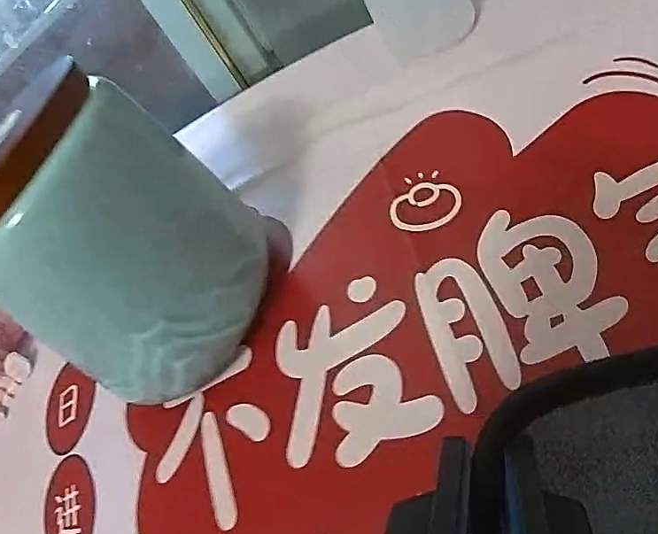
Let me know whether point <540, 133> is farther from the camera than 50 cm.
nope
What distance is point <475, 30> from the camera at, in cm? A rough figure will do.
around 31 cm
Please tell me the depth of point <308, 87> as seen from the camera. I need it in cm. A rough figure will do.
around 36 cm
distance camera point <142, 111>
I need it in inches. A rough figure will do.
around 8 in
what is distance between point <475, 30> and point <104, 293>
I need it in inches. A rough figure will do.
around 10 in
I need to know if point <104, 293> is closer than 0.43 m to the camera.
yep
